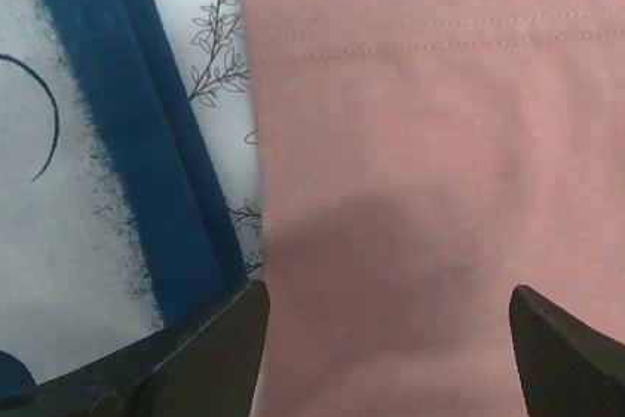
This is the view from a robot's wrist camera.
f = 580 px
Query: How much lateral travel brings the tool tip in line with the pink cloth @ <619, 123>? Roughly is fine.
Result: Right by 7 centimetres
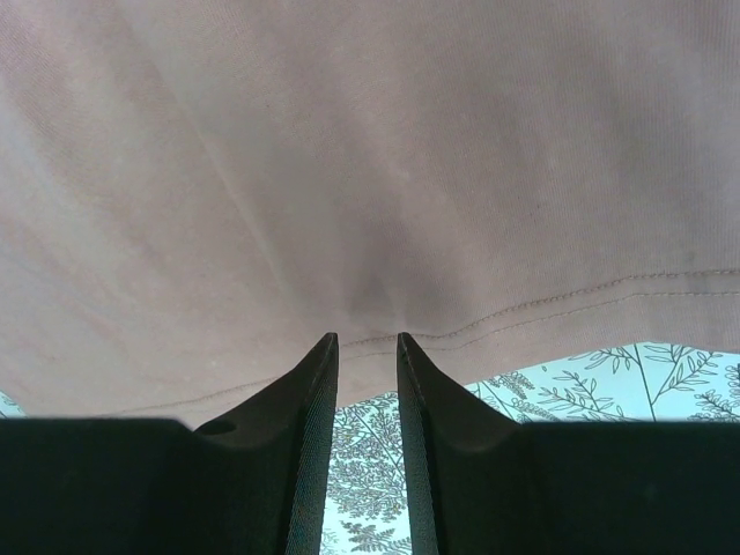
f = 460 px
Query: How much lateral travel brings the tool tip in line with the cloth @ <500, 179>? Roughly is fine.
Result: Right by 4 centimetres
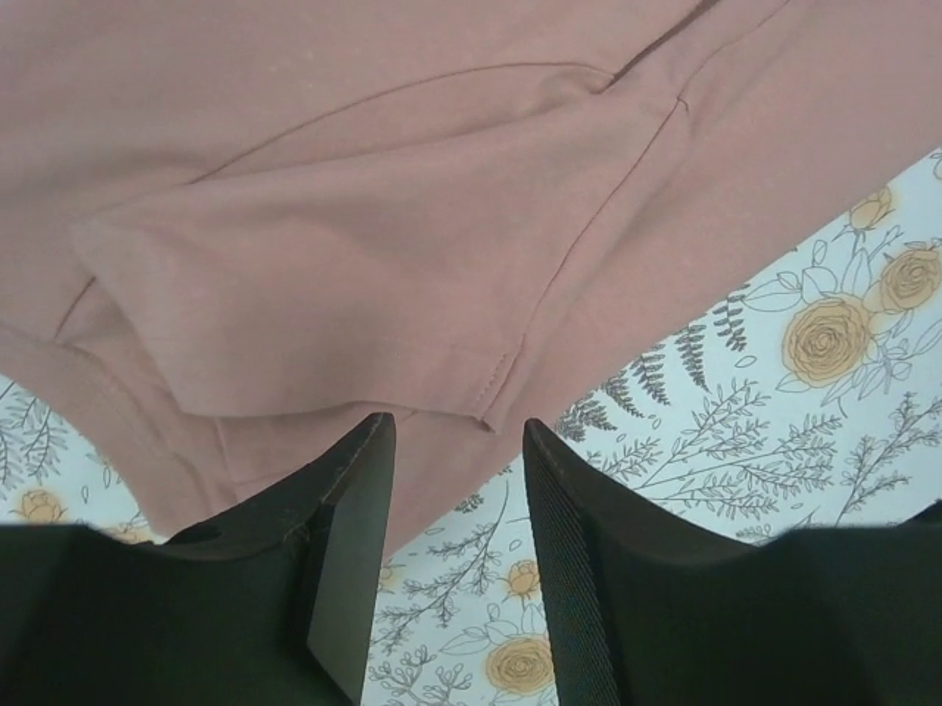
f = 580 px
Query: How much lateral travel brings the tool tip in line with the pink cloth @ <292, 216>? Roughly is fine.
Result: Left by 6 centimetres
